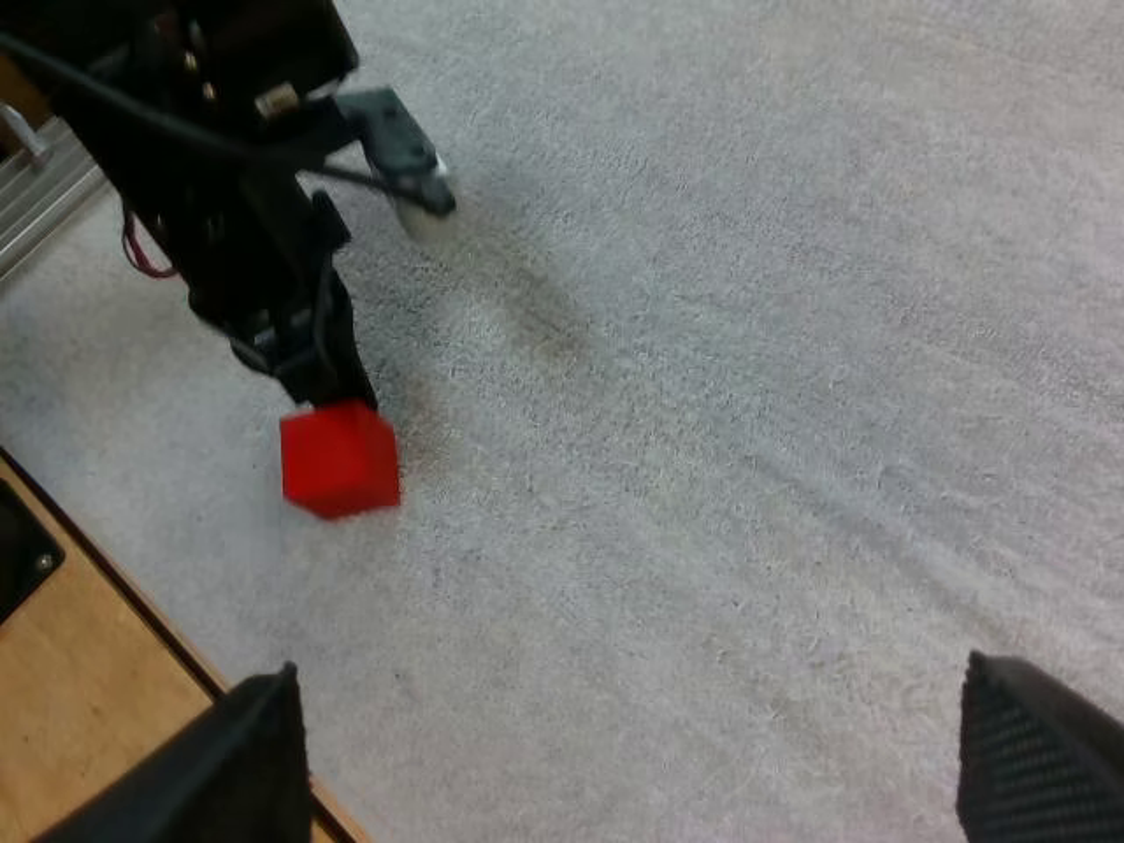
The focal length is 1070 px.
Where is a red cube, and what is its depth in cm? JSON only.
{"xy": [338, 448], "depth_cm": 46.8}
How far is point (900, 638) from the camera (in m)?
0.404
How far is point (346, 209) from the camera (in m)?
0.609
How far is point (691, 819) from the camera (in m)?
0.395
